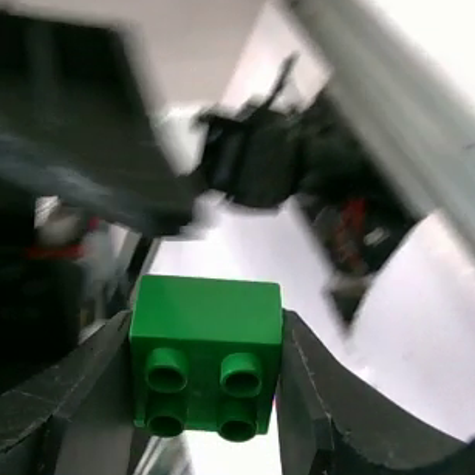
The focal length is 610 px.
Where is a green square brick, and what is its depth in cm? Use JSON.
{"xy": [205, 334], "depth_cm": 12.5}
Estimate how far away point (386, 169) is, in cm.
51.3
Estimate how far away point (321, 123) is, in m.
0.59
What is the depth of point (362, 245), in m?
0.53
